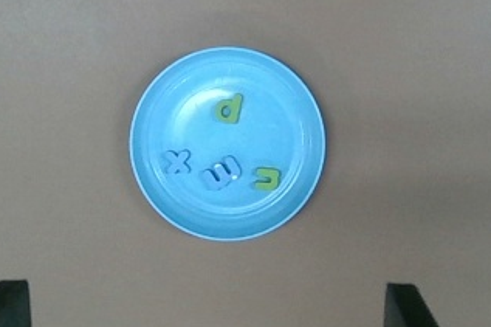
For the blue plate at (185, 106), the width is 0.201 m.
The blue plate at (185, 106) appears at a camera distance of 0.631 m.
